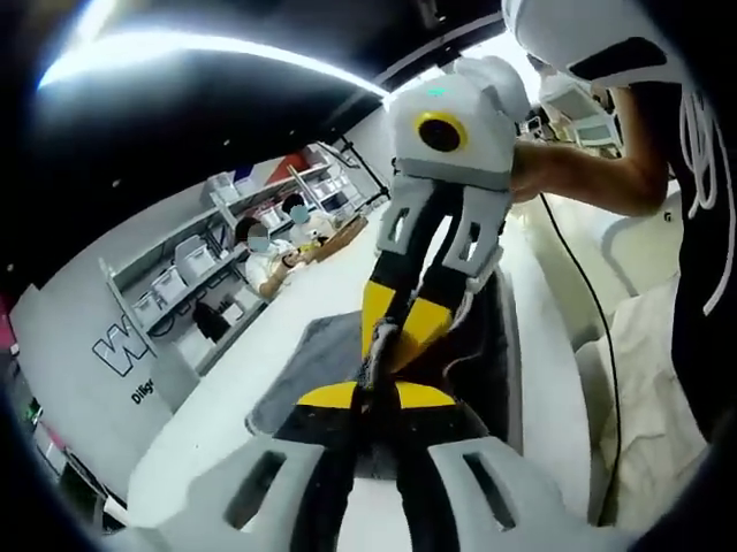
1. Is the grey towel located at (311, 357) farther from the camera than the surface at (477, 199), or is it the other way around?
The grey towel located at (311, 357) lies farther out.
2. Tell me how far it is between the grey towel located at (311, 357) and the surface at (477, 199). In cm, please.
Somewhere around 33.0 cm.
3. how far away is the surface at (426, 142) from the camera in this shot
In cm, please.
12.3 cm.
4. Camera distance of the surface at (222, 242)? In cm, please.
277.7 cm or so.
5. From where the camera sits, does the surface at (393, 266) lie nearer than the surface at (522, 236)?
Yes
6. Which is nearer to the camera, would you say: the surface at (203, 421) or the surface at (426, 306)?
The surface at (426, 306) is nearer.
